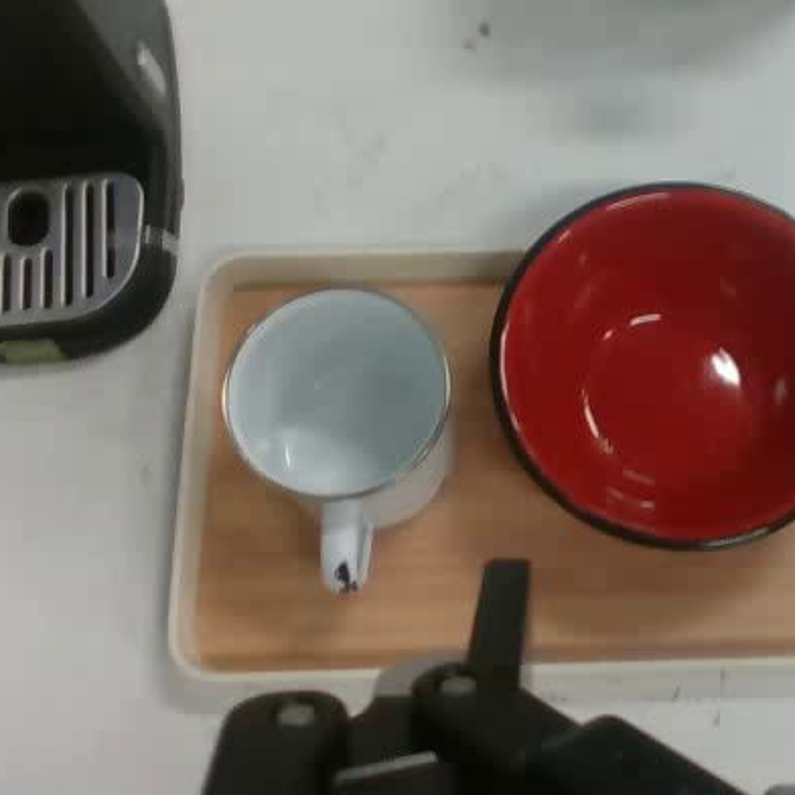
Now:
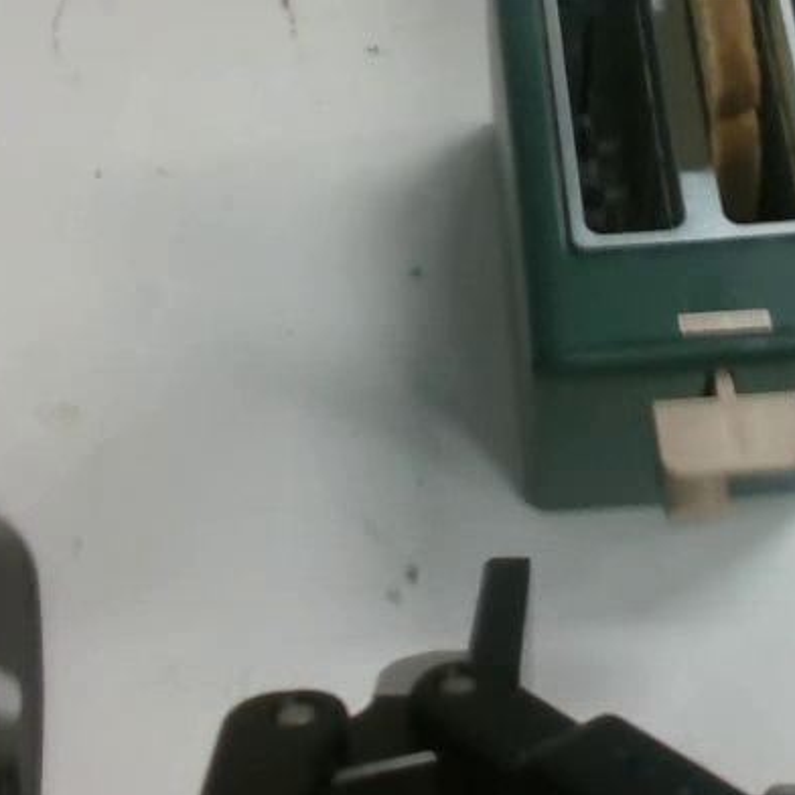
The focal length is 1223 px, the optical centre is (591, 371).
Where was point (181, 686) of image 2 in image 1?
[292, 107]
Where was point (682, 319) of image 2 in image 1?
out of view
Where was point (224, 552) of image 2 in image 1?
[323, 8]
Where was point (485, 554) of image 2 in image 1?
[547, 17]
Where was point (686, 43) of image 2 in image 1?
out of view
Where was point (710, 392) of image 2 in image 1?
out of view
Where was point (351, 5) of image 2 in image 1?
out of view
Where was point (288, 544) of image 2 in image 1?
[378, 3]
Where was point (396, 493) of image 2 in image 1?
out of view
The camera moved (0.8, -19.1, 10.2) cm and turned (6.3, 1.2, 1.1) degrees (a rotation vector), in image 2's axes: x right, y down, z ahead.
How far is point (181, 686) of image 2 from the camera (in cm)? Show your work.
Match in image 1: (292, 107)
Lens distortion: small
With the camera's turn undone = (292, 107) rotated by (-6.3, -1.2, -1.1) degrees = (266, 250)
Parallax in y = 250 − 686 = -436 px
Pixels from centre = 250 − 371 = -121 px
Depth = (focal length × move down − pixels from centre × move ahead) / parallax = (1223 × (-19.1) − (-121) × 10.2) / (-436) = (-23359.3 − (-1234.2)) / (-436) = -22125.1 / (-436) = 50.7 cm
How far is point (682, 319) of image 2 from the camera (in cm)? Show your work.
Match in image 1: out of view, so can't triangulate
Depth ≈ 41.5 cm
